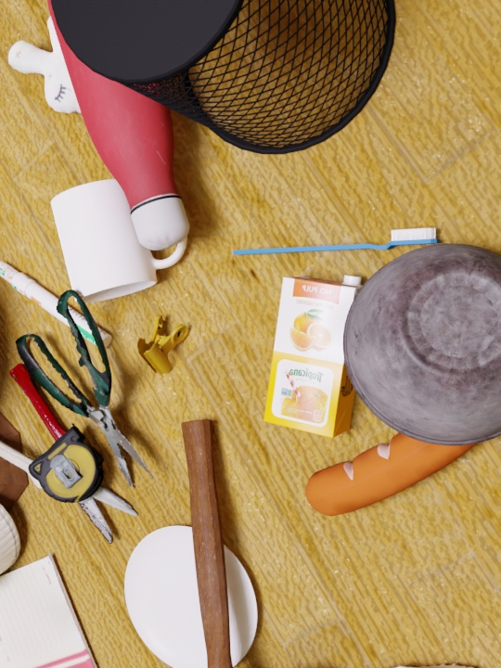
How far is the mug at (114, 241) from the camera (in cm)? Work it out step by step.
Edges: (56, 230), (187, 230)
Actual size across the line of sight: about 11.4 cm
Size in the image = 187 - 56 = 131 px
Focal length: about 850 px
Distance from the camera = focal length * actual size / size in the image = 850 * 11.4 / 131 = 74.0 cm
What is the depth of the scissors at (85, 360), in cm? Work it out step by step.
Edges: (67, 291), (133, 484)
Actual size across the line of sight: about 19.0 cm
Size in the image = sqrt((133 - 67)^2 + (484 - 291)^2) = 204 px
Distance from the camera = focal length * actual size / size in the image = 850 * 19.0 / 204 = 79.2 cm
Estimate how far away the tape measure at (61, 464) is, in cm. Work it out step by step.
Edges: (45, 493), (95, 449)
Actual size across the line of sight: about 6.1 cm
Size in the image = sqrt((95 - 45)^2 + (493 - 449)^2) = 67 px
Distance from the camera = focal length * actual size / size in the image = 850 * 6.1 / 67 = 77.4 cm
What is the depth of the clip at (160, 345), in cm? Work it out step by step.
Edges: (181, 323), (157, 373)
Actual size across the line of sight: about 4.8 cm
Size in the image = sqrt((181 - 157)^2 + (373 - 323)^2) = 55 px
Distance from the camera = focal length * actual size / size in the image = 850 * 4.8 / 55 = 74.2 cm
